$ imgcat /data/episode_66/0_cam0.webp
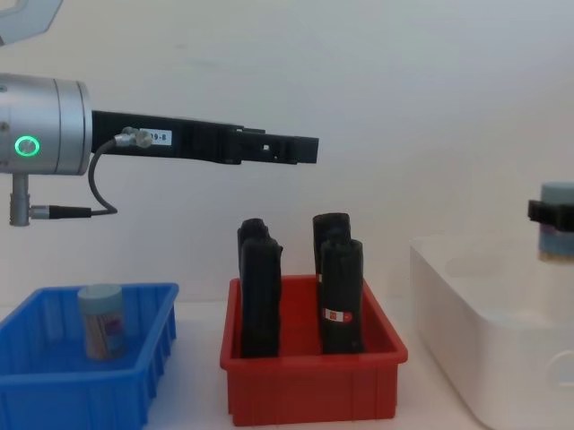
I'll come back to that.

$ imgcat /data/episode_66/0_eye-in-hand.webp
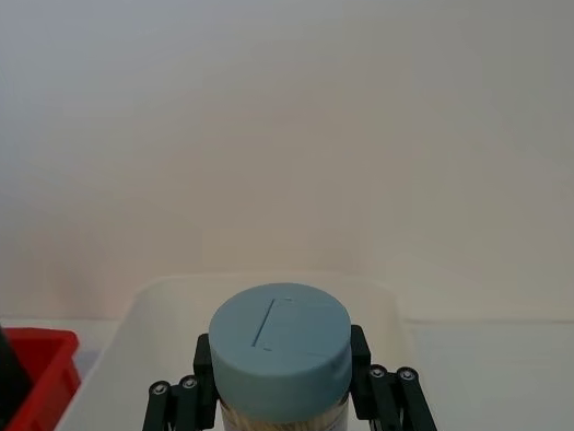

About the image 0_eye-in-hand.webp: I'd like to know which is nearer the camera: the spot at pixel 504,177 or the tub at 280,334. The tub at 280,334.
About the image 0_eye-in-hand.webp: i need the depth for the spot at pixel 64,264 Approx. 445 mm.
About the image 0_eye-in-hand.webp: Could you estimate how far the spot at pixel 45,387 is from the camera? Approx. 309 mm.
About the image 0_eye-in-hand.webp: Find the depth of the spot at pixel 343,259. Approx. 420 mm.
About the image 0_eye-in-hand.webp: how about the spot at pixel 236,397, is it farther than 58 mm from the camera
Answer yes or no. Yes.
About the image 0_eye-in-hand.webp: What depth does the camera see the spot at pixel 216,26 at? Approx. 324 mm.
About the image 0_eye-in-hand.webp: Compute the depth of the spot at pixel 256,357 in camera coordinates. Approx. 123 mm.
